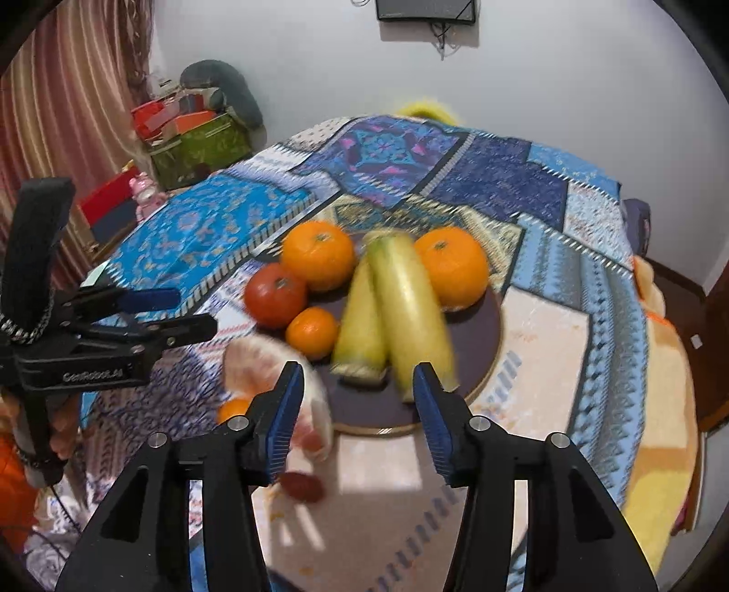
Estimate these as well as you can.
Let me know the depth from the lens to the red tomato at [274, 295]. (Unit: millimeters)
188 mm from the camera.
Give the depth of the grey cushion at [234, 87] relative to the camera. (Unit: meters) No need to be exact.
1.04 m, roughly.
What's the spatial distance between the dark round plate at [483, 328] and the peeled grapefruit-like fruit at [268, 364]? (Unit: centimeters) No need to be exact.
Around 15 cm.
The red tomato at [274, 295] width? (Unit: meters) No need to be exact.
0.04 m wide.
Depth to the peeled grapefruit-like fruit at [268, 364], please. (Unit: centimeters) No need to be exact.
Estimated at 16 cm.
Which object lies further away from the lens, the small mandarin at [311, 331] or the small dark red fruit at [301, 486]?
The small mandarin.
